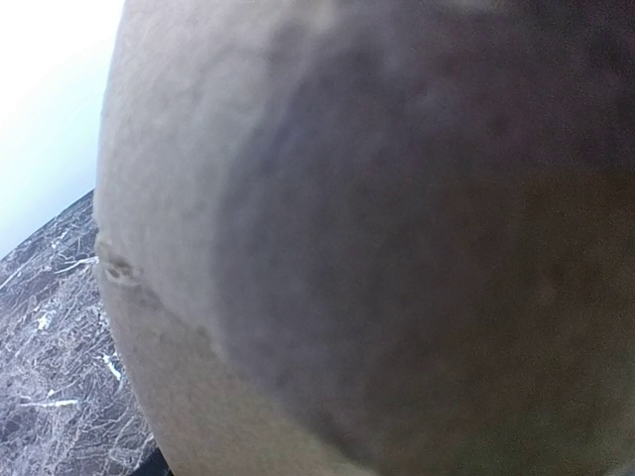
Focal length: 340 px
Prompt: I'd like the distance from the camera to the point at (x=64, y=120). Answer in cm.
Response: Depth: 51.4cm.

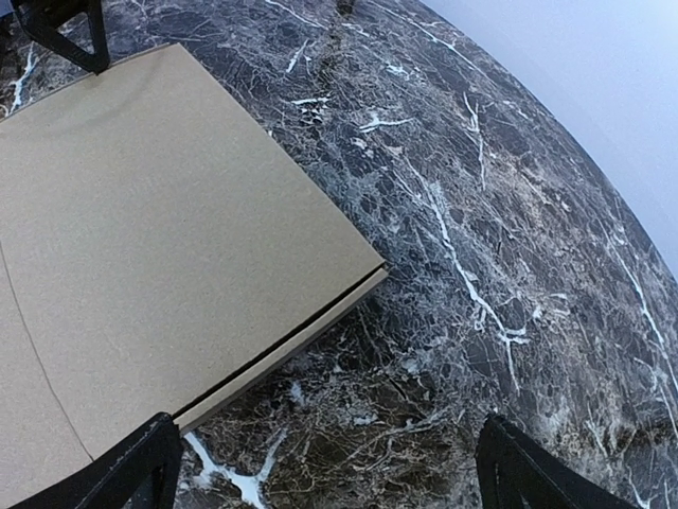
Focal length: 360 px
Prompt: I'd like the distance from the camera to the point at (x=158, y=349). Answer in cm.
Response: Depth: 15.5cm.

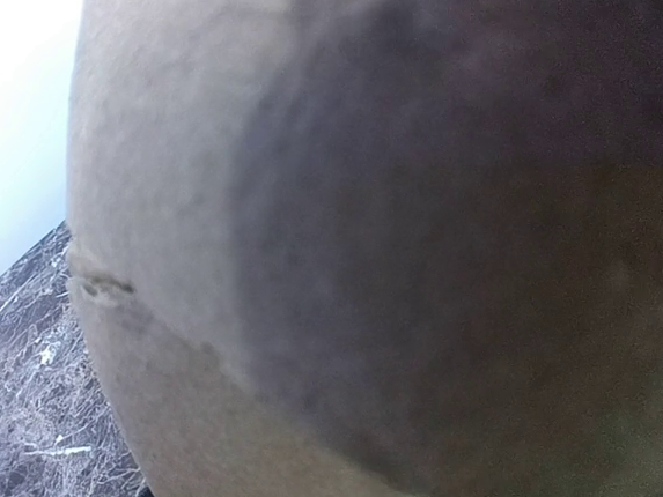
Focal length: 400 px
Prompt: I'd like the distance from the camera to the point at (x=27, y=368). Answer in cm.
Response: Depth: 33.9cm.

